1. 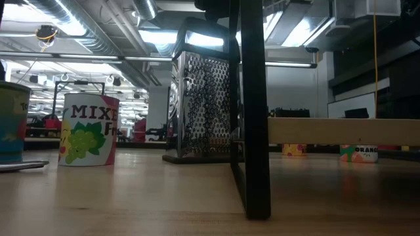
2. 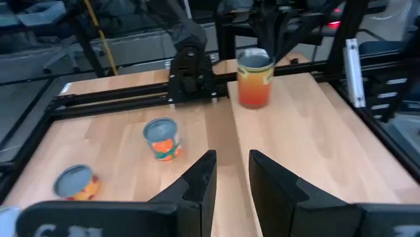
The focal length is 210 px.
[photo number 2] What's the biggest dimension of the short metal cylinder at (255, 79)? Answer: 0.113 meters
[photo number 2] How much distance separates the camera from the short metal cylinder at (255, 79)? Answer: 0.381 meters
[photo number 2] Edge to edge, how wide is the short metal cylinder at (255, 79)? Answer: 0.064 meters
